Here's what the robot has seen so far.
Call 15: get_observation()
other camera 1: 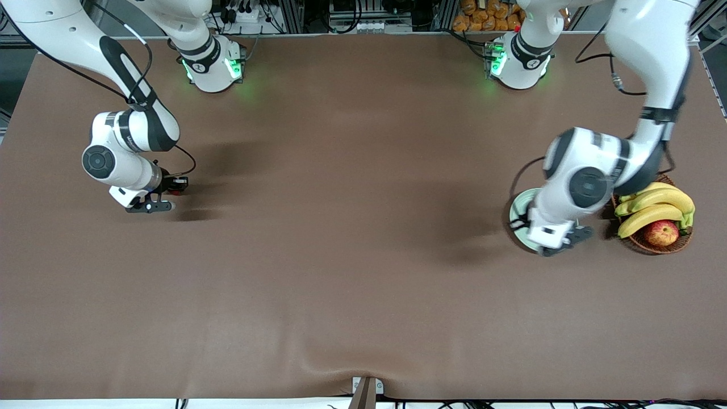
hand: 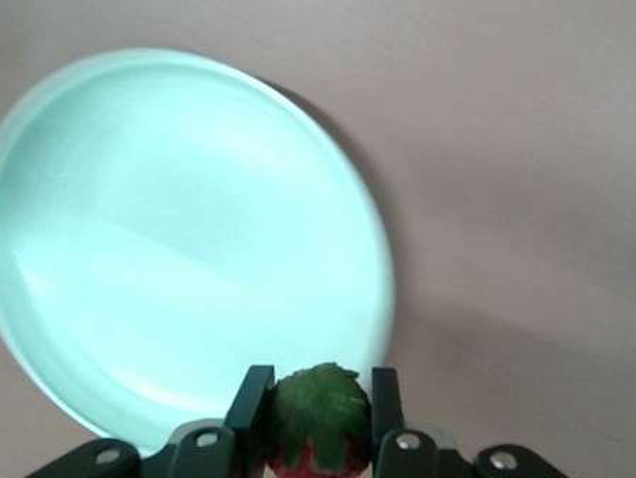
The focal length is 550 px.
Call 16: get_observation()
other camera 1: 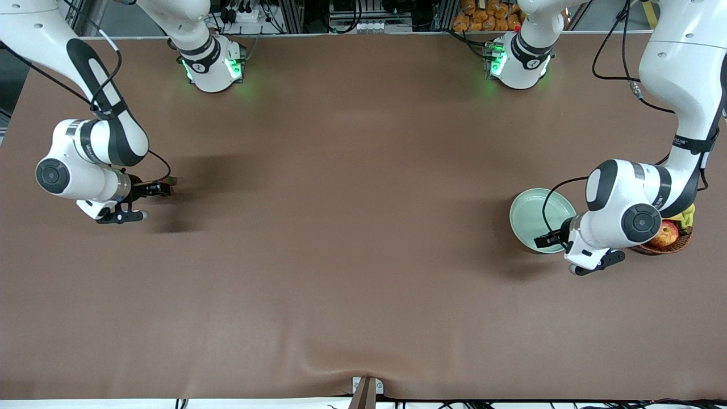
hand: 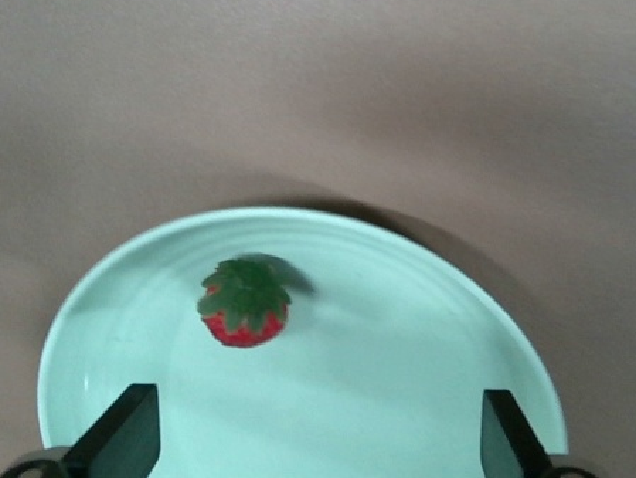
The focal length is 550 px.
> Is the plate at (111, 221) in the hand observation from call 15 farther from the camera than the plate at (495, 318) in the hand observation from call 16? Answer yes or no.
Yes
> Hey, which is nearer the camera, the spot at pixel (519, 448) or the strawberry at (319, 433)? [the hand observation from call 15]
The spot at pixel (519, 448)
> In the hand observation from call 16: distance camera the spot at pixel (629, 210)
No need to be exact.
18 cm
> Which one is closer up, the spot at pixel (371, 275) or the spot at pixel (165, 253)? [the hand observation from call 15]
The spot at pixel (371, 275)
